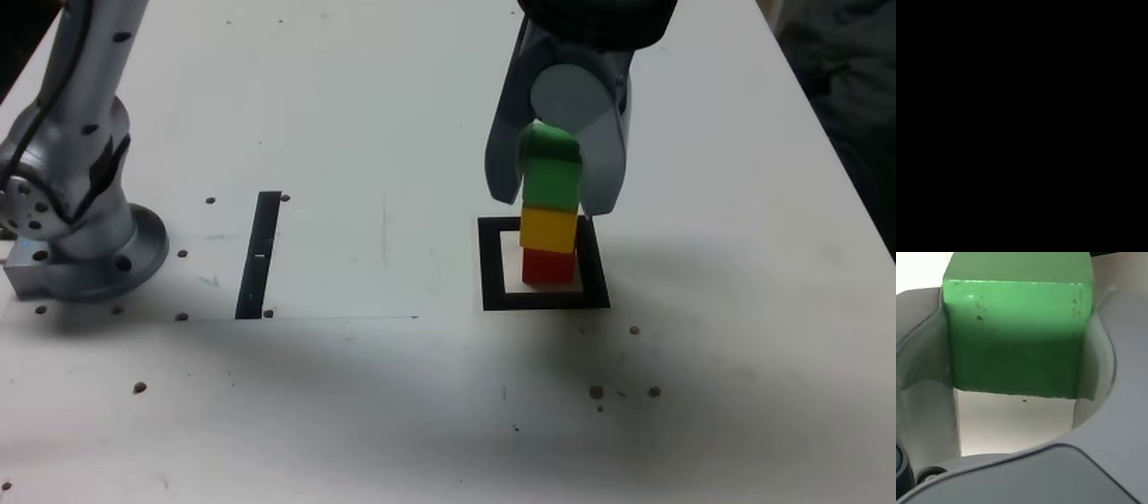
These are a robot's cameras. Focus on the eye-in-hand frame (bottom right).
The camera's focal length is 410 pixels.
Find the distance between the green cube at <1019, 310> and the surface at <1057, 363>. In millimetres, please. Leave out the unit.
18
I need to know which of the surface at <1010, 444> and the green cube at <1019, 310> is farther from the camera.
surface at <1010, 444>
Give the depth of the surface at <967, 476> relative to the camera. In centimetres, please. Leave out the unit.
6.3
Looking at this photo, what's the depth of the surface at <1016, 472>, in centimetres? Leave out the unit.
6.3
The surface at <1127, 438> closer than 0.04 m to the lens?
No.
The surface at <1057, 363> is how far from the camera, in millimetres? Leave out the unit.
116
